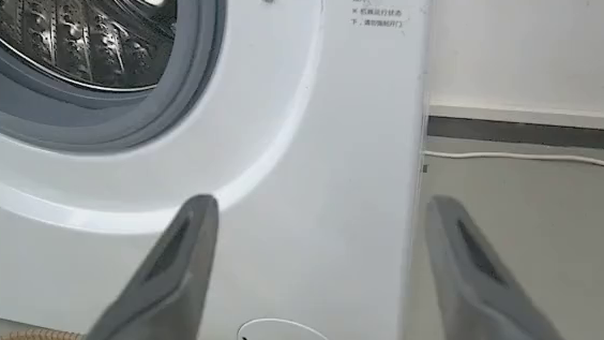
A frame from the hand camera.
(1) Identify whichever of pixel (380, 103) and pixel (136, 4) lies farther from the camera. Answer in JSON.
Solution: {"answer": "pixel (136, 4)"}
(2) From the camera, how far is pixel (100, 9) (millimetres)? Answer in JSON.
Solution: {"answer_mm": 594}
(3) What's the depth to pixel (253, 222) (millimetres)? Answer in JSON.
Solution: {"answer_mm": 433}
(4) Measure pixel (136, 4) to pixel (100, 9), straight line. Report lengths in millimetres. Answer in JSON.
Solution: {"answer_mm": 44}
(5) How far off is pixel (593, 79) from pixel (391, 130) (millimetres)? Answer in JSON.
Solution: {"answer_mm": 640}
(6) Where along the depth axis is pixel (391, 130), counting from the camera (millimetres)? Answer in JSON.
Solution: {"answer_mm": 344}
